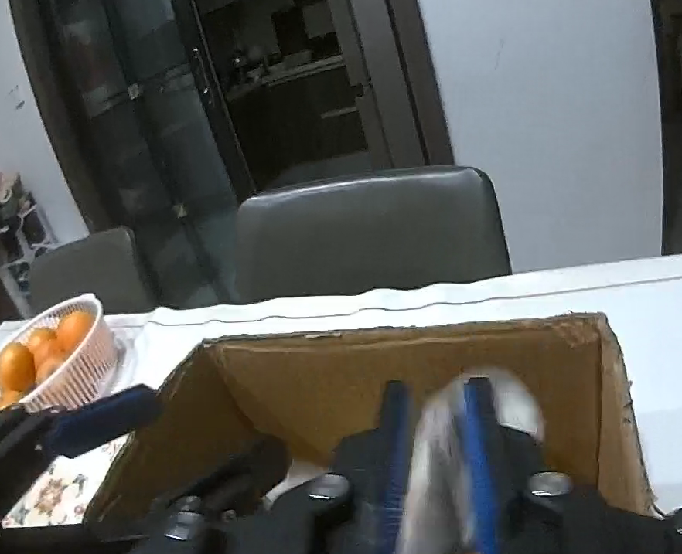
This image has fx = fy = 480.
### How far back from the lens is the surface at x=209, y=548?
Approx. 0.070 meters.

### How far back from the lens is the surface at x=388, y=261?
Approx. 0.557 meters.

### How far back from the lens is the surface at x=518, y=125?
Approx. 1.147 meters.

